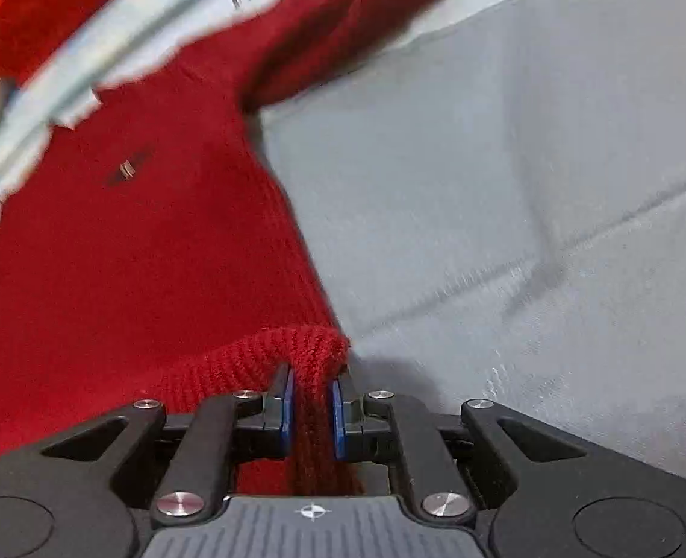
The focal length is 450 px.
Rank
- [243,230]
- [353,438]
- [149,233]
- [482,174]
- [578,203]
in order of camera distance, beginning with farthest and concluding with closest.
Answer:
[149,233] → [243,230] → [482,174] → [578,203] → [353,438]

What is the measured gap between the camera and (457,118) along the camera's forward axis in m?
0.301

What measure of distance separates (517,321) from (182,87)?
423mm

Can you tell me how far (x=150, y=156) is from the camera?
43.0 cm

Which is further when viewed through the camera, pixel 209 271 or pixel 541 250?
pixel 209 271

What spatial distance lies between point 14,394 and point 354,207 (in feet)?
1.320

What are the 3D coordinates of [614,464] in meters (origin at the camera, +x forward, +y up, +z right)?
(0.064, -0.032, 0.048)

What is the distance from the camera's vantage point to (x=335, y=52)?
349 millimetres

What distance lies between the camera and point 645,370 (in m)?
0.195

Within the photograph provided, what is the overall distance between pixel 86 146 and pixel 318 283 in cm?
42.9

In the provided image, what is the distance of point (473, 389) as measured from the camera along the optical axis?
231mm

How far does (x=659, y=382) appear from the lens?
0.189 m

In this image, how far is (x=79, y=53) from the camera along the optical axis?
0.707 metres

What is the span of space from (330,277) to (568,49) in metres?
0.251

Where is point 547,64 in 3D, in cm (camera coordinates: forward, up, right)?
(28.6, 15.8, 15.5)

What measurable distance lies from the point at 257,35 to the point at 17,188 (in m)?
0.454

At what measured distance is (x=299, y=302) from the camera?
11.04 inches

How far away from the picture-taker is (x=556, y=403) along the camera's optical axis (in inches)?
8.27

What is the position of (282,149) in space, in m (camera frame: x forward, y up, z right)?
(0.358, 0.105, -0.049)

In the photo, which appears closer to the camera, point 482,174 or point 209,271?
point 482,174

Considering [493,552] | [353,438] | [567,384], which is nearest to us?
[493,552]

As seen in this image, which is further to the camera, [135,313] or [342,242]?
[135,313]

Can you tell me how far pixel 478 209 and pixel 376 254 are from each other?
2.78 inches
